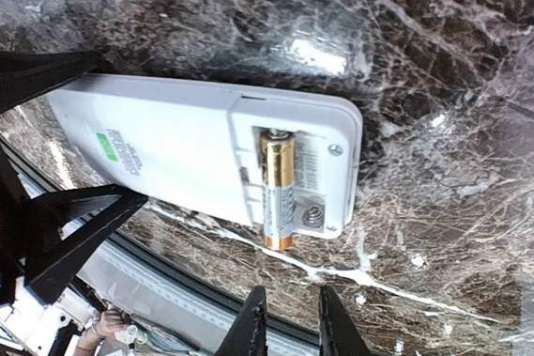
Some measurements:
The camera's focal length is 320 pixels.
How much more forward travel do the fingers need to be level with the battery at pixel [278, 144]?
16 mm

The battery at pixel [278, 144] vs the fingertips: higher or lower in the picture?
higher

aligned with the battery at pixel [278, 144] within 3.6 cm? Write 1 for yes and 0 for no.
0

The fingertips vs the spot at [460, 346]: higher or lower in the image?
higher

